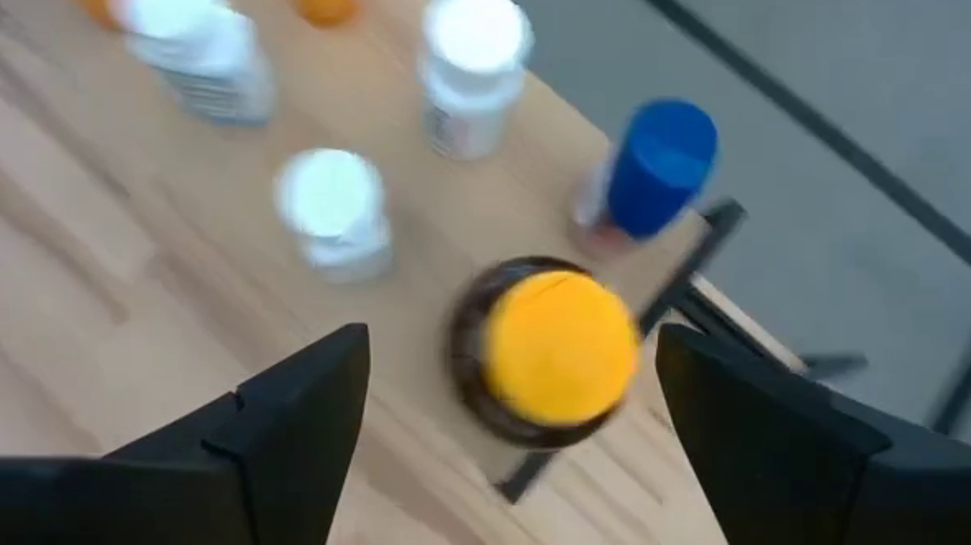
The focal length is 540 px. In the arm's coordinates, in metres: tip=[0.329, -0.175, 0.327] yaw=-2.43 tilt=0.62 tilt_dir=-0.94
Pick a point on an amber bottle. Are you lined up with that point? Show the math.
Amber bottle: pixel (554, 348)
Going straight down, the gripper lands at: (494, 357)
Error right in the image ≈ 0.018 m
Error up in the image ≈ 0.003 m
Image right, in the arm's axes = (cos(yaw), sin(yaw)) = (cos(-2.43), sin(-2.43)) = (-0.757, -0.653)
Image up, in the arm's axes = (-sin(yaw), cos(yaw)) = (0.653, -0.757)
Move = error right * image right + error up * image up = 0.018 * (-0.757, -0.653) + 0.003 * (0.653, -0.757) = (-0.012, -0.014) m
New position = tip + move = (0.329, -0.175) + (-0.012, -0.014) = (0.317, -0.189) m
Distance to move = sqrt((-0.012)^2 + (-0.014)^2) = 0.018 m
Lined up (within 0.02 m)? 0.018 < 0.02, so yes
